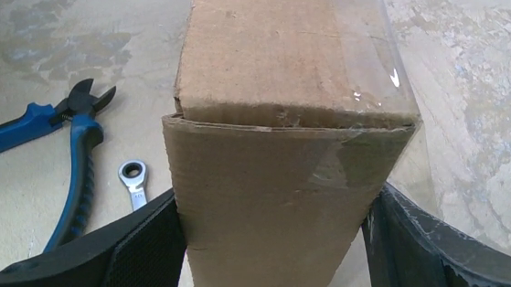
Question: If the camera pans left, will the small ratchet wrench at (132, 171) drift toward the middle of the frame?
Answer: yes

Question: If this photo were turned upside down, would the small ratchet wrench at (132, 171) show up to the left or right of the pliers at (43, 118)?
Answer: left

